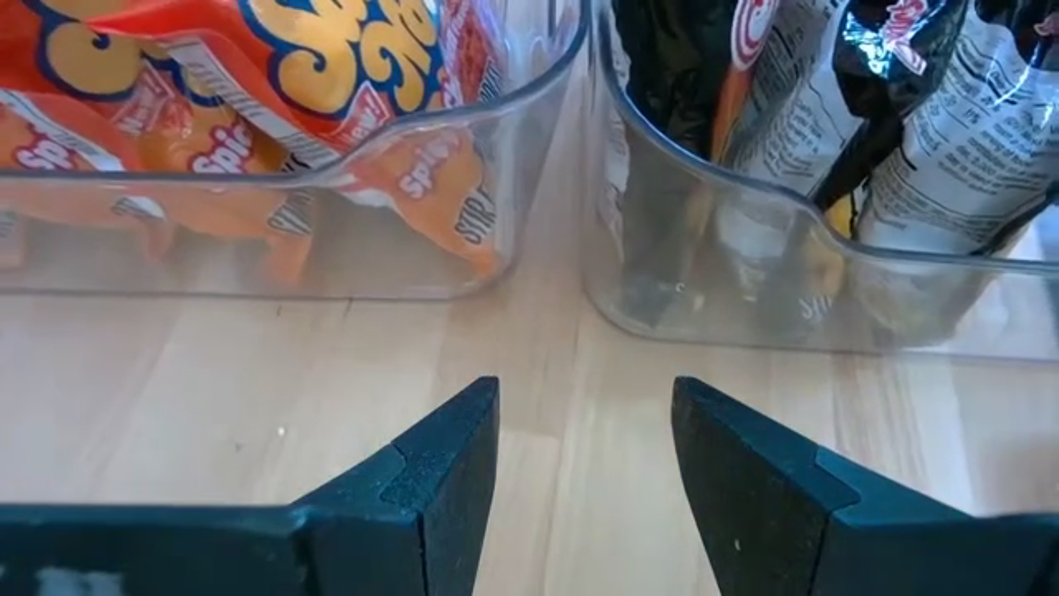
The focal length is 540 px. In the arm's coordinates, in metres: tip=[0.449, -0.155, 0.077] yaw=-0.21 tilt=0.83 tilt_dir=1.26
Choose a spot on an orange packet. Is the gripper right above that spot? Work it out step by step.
Orange packet: at (250, 83)
Where the gripper would land: (542, 465)
Error right in the image ≈ -0.077 m
Error up in the image ≈ 0.068 m
Image right, in the arm's axes = (cos(yaw), sin(yaw)) = (cos(-0.21), sin(-0.21)) = (0.978, -0.208)
Image up, in the arm's axes = (-sin(yaw), cos(yaw)) = (0.208, 0.978)
Move = error right × image right + error up × image up = -0.077 × (0.978, -0.208) + 0.068 × (0.208, 0.978) = (-0.061, 0.083) m
New position = tip + move = (0.449, -0.155) + (-0.061, 0.083) = (0.388, -0.072) m
Length of the move = √((-0.061)² + 0.083²) = 0.103 m
Lined up (within 0.02 m)? 0.103 ≥ 0.02, so no
